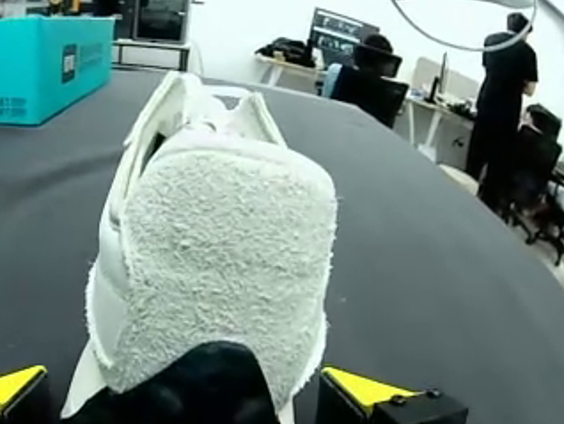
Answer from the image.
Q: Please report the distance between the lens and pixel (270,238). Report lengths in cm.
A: 7.7 centimeters
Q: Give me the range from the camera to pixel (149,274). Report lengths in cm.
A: 7.4 centimeters
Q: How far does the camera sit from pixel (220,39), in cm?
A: 285.2 centimeters
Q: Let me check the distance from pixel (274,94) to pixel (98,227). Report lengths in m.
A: 0.746 meters
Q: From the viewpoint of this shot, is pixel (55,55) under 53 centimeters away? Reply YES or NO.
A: YES
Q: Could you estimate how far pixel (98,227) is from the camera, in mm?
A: 231 millimeters
